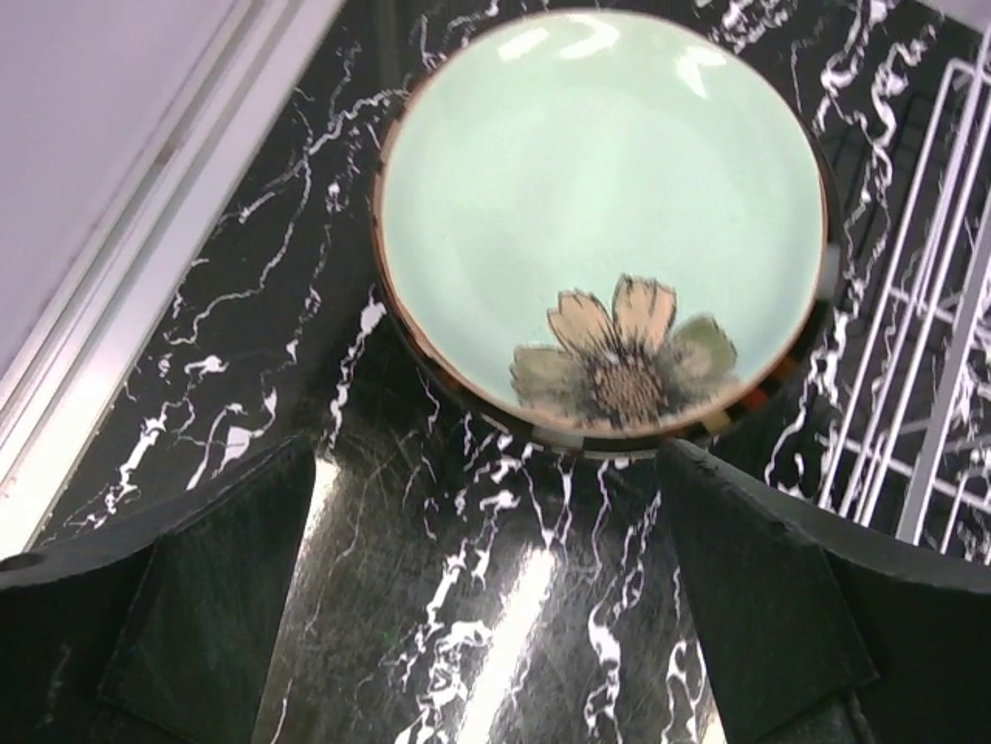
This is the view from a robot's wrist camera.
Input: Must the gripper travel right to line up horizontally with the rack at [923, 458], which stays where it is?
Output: Yes.
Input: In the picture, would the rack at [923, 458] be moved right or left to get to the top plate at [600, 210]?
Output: Left.
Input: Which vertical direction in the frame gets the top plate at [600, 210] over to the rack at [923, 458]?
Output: Down.
